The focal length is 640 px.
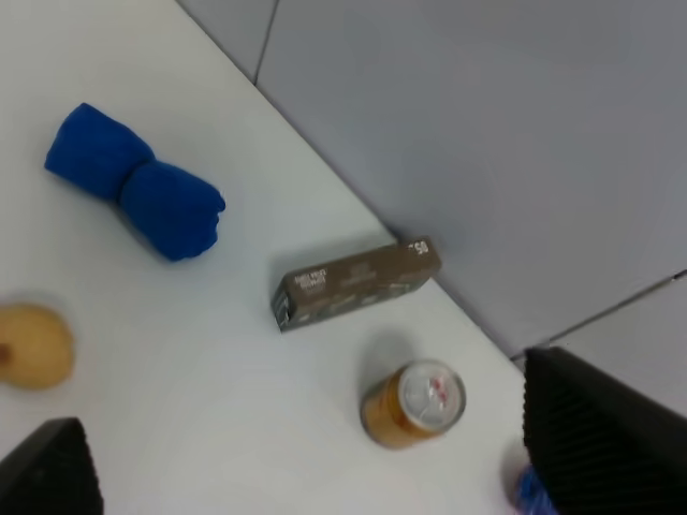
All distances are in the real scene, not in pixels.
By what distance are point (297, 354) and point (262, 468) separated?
0.104m

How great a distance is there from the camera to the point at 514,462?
635 mm

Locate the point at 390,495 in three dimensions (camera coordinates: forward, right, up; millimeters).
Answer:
(575, 44, -206)

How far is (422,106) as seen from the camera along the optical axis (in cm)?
56.8

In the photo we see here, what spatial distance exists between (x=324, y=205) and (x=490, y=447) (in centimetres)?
29.3

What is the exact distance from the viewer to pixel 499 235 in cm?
59.1

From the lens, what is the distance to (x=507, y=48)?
47.8cm

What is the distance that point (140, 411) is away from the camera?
52.6 centimetres

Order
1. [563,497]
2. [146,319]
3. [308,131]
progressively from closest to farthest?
1. [563,497]
2. [146,319]
3. [308,131]

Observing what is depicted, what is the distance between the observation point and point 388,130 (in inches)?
24.21

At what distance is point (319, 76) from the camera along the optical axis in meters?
0.639

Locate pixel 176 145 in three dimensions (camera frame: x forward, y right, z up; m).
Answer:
(0.640, -0.162, 0.115)

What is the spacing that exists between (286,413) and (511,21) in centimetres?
36.4

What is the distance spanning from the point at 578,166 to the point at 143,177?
1.146 ft

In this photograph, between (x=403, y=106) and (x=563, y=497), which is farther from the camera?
(x=403, y=106)

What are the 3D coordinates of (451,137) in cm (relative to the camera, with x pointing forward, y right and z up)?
(56.5, 9.6, 10.8)

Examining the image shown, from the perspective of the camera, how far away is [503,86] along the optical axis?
1.637 feet

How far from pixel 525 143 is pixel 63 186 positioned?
0.397m

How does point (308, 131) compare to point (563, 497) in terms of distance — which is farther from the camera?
point (308, 131)

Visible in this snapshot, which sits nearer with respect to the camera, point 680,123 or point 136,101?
point 680,123

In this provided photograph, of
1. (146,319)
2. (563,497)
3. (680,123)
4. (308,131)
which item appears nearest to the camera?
(563,497)

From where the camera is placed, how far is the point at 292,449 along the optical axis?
1.835 ft

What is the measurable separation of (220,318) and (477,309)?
0.875 feet
